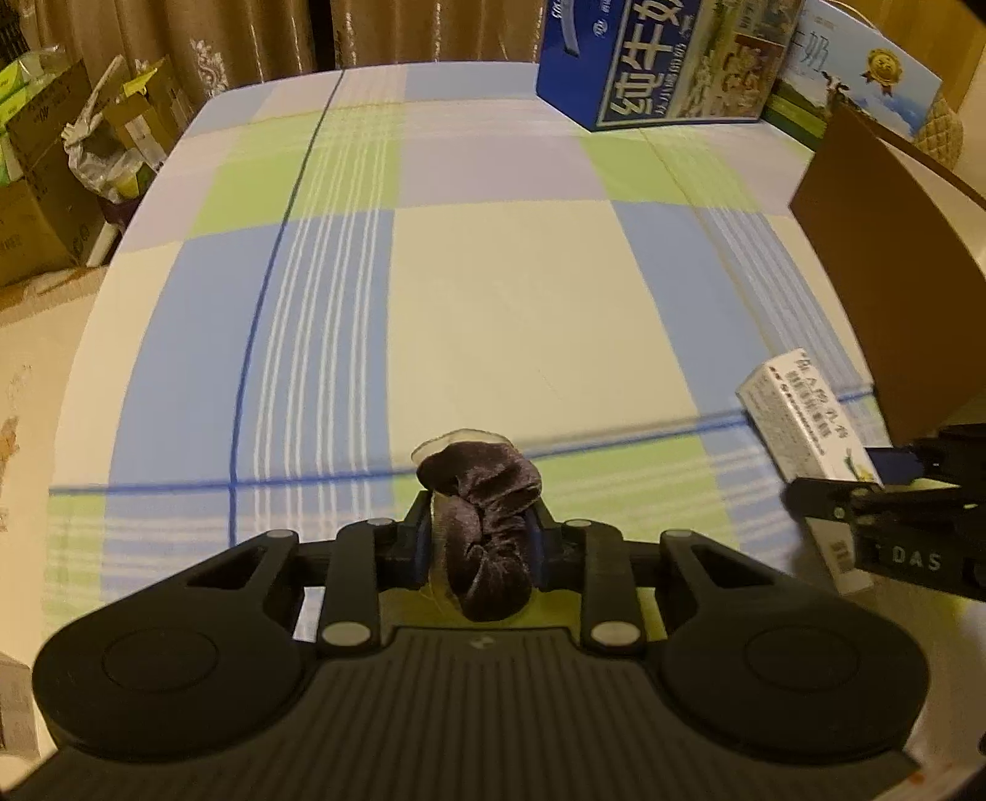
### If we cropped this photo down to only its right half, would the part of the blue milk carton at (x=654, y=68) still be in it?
yes

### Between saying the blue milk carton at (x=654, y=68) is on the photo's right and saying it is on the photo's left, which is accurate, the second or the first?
the first

